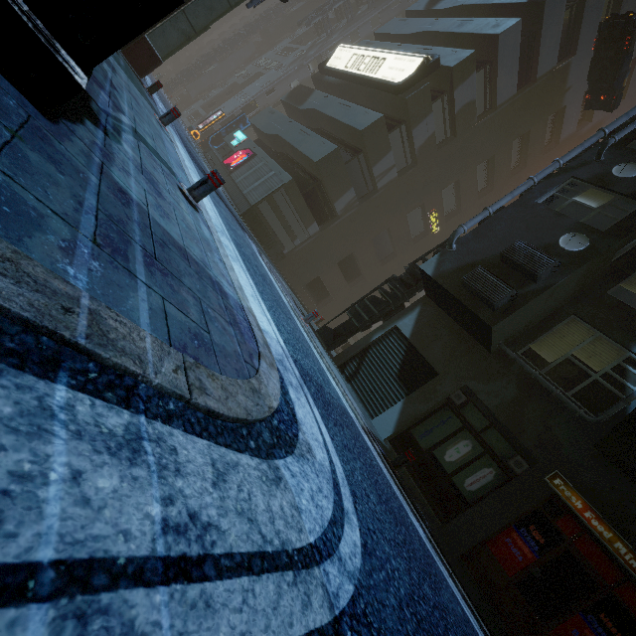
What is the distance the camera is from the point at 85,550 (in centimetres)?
67

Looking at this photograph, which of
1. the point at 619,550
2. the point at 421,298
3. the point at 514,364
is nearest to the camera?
the point at 619,550

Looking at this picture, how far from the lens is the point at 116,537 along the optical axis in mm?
739

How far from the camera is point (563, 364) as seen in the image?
851 centimetres

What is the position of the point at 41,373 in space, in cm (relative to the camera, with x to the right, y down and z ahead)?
(-75, 15, 86)

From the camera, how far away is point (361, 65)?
2119cm

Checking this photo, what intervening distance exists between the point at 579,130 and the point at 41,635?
35011mm

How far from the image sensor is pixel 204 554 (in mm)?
936

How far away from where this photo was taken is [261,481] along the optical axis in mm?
1525

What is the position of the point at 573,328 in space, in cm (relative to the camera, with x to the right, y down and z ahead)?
(712, 29, 884)

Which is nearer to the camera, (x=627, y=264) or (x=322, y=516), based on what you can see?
(x=322, y=516)

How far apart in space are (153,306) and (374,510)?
113 inches

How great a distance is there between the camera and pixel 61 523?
65cm

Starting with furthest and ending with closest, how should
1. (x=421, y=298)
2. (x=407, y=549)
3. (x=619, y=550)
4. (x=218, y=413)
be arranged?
(x=421, y=298) > (x=619, y=550) > (x=407, y=549) > (x=218, y=413)

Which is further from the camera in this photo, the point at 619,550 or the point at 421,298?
the point at 421,298

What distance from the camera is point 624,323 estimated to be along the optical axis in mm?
8336

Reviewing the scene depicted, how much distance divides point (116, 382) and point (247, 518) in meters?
0.71

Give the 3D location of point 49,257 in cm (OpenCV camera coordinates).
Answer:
(-96, -21, 113)

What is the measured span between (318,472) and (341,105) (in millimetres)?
22921

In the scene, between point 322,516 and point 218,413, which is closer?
point 218,413

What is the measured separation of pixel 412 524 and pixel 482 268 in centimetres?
668

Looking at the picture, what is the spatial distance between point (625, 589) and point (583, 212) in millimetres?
8876

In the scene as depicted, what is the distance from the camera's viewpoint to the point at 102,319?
115 centimetres
